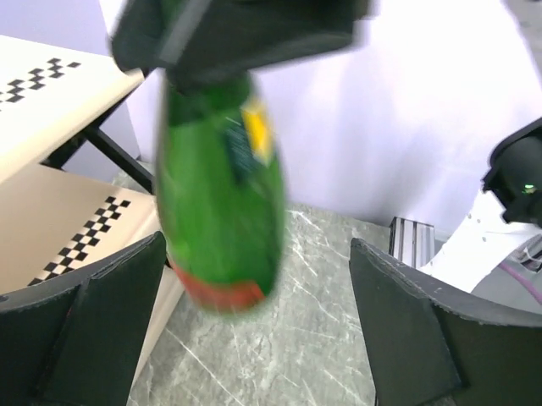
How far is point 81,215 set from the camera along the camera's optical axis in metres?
0.459

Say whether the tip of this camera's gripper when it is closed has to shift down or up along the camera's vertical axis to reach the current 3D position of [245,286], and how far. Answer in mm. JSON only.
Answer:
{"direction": "down", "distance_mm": 26}

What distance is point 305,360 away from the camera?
0.560 m

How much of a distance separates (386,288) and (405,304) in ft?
0.044

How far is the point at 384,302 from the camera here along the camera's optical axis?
0.336 feet

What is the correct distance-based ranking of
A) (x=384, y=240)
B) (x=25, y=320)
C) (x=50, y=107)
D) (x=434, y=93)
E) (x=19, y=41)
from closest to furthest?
(x=25, y=320) → (x=50, y=107) → (x=19, y=41) → (x=434, y=93) → (x=384, y=240)

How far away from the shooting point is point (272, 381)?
0.534 m

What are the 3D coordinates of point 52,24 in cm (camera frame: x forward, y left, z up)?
(59.9, 39.7, 33.0)

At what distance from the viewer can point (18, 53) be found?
34.0 centimetres

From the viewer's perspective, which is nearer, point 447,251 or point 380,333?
point 380,333

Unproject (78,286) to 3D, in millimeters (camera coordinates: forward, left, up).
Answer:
(87, 51, -21)

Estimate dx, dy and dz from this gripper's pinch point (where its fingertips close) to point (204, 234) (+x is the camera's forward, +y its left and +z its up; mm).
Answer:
(9, 25, 4)

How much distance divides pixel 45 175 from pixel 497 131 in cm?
78.2

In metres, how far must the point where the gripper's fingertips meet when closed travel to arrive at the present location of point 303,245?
0.595

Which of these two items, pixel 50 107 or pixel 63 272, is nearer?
pixel 50 107

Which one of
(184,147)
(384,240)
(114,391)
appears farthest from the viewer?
(384,240)

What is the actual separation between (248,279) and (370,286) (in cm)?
7.9

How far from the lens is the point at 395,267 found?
0.105 metres

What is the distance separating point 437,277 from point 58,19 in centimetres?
77.9

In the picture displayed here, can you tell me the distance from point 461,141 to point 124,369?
0.702m

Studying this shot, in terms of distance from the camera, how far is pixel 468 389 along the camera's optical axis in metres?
0.064

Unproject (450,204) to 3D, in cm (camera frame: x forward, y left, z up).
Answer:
(74.5, -40.8, 0.2)

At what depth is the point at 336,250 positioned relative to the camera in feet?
2.397

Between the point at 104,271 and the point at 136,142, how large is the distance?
2.928 ft

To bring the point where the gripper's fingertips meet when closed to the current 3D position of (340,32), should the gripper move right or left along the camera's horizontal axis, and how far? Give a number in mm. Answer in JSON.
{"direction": "right", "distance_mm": 32}

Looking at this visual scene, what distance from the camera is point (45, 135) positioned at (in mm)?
261
